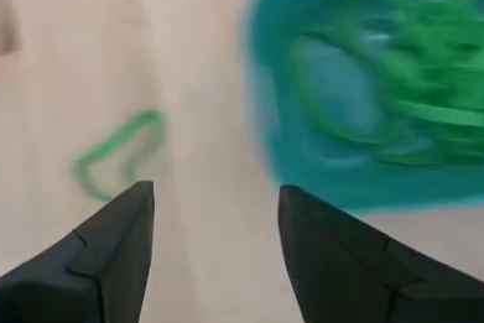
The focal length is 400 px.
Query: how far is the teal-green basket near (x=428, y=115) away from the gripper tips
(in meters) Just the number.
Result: 0.124
